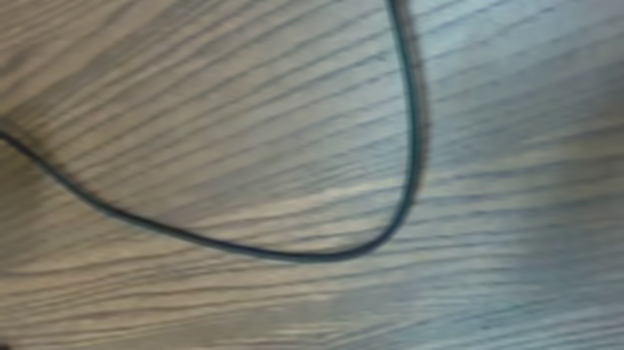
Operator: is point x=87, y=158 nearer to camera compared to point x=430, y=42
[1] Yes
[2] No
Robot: 2
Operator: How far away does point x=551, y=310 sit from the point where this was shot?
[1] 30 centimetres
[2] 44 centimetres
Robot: 1
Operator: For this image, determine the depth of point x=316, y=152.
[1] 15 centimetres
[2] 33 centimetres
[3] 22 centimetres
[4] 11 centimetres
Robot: 2
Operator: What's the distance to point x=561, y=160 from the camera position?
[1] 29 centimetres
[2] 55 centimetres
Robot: 1
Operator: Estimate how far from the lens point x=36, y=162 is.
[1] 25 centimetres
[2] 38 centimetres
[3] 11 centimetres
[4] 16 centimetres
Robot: 2
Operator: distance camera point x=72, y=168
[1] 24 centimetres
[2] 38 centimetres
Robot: 2
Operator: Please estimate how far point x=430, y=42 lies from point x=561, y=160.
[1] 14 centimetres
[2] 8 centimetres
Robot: 2
